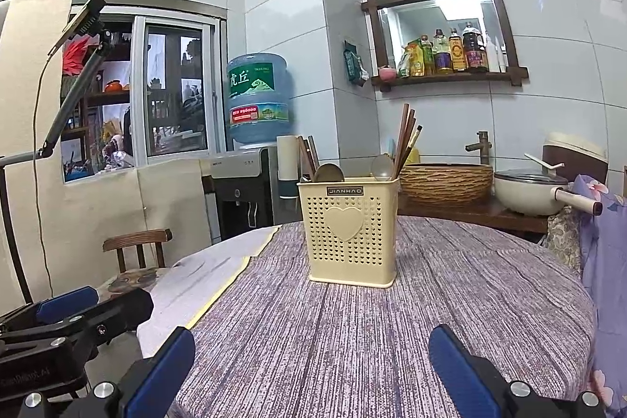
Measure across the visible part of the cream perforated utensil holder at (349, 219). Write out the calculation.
Physical span ≈ 13.2 cm
Edges: (304, 229), (395, 233)
Span in pixels = √((395 - 304)² + (233 - 229)²) = 91 px
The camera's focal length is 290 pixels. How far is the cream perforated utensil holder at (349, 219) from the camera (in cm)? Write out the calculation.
Depth = focal length · physical span / span in pixels = 290 · 13.2 / 91 = 42.1 cm
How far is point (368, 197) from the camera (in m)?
0.380
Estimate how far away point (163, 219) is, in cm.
106.3
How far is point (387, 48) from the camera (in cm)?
121.0
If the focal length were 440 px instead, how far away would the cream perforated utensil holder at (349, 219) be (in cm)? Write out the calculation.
Depth = focal length · physical span / span in pixels = 440 · 13.2 / 91 = 63.8 cm
